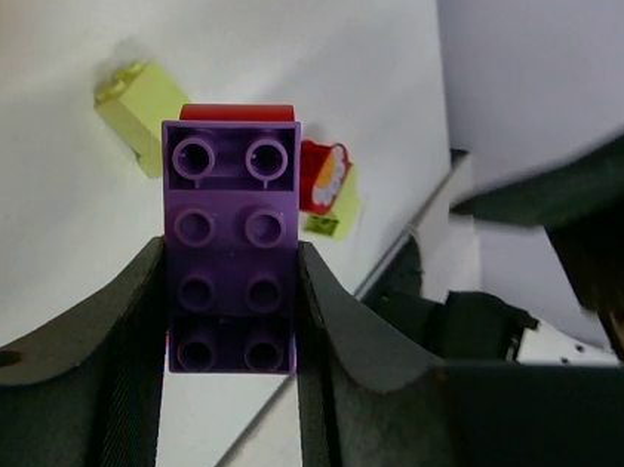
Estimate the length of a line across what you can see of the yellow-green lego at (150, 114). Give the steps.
Real size ≈ 4.2 cm
Edges: (121, 138), (181, 91)
Size in the image = √((181 - 121)² + (138 - 91)²) = 76 px
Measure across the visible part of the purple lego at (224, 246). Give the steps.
Real size ≈ 3.0 cm
Edges: (166, 246), (297, 246)
Size in the image = 297 - 166 = 131 px
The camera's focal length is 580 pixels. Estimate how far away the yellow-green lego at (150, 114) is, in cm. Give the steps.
Distance from the camera = focal length · real size / size in the image = 580 · 4.2 / 76 = 32.1 cm
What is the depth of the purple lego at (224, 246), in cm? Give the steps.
Distance from the camera = focal length · real size / size in the image = 580 · 3.0 / 131 = 13.3 cm
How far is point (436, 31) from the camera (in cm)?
67.0
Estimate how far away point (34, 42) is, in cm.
28.6
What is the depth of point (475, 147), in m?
0.775
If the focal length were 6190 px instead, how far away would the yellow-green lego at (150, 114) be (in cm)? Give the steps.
Distance from the camera = focal length · real size / size in the image = 6190 · 4.2 / 76 = 342.1 cm
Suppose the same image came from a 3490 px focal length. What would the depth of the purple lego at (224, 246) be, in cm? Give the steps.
Distance from the camera = focal length · real size / size in the image = 3490 · 3.0 / 131 = 79.9 cm
